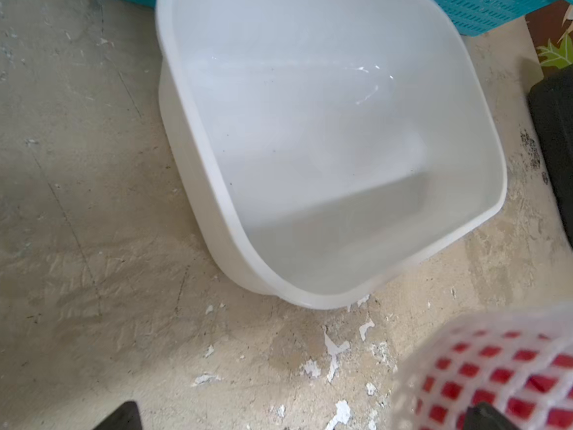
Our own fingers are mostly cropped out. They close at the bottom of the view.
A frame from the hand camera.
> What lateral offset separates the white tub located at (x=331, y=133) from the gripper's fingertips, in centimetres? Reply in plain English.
Laterally, the white tub located at (x=331, y=133) lies away from the gripper tips by 2.0 cm to the right.
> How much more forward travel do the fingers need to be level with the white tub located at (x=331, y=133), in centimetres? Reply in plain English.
The approach depth from the fingertips to the white tub located at (x=331, y=133) is about 19.5 cm.
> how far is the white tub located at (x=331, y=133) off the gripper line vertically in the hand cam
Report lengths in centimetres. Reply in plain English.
The TCP, moving up or down in the tool frame to center on the white tub located at (x=331, y=133), needs to go 3.9 cm up.
